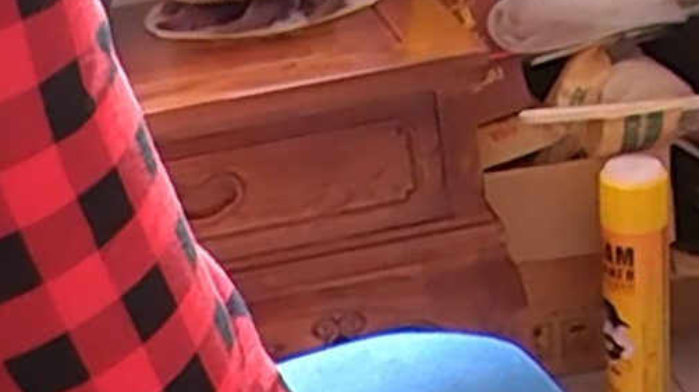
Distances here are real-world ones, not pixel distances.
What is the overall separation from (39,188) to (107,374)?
2.00 inches

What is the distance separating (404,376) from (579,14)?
2.703 feet

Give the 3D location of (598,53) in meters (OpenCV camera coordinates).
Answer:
(0.289, -0.166, 1.176)

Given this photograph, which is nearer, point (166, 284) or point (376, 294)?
point (166, 284)

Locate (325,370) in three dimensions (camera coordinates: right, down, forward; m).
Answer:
(-0.009, 0.067, 0.389)

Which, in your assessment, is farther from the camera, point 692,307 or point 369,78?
point 692,307

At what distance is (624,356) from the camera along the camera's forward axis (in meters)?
1.069

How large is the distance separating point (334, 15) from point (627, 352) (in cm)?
48.0

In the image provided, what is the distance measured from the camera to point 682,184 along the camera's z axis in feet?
3.694

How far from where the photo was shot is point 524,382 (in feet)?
1.257

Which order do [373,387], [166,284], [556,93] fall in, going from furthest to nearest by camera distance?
[556,93]
[373,387]
[166,284]

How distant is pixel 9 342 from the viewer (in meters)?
0.235

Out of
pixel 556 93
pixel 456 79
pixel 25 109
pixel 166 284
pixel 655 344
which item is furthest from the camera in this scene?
pixel 556 93

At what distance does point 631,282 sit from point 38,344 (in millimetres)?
859

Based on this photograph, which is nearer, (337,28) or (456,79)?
(456,79)

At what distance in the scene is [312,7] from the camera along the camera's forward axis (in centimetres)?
113.4

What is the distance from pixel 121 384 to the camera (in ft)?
0.828

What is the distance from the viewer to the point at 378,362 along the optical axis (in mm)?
388

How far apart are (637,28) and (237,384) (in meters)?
1.008

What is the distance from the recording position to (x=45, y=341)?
239 mm

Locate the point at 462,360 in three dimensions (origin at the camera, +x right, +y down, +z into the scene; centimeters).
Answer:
(4.3, 6.3, 38.6)

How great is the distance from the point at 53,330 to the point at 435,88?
2.374 feet

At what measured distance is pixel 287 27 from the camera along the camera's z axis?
108.7cm
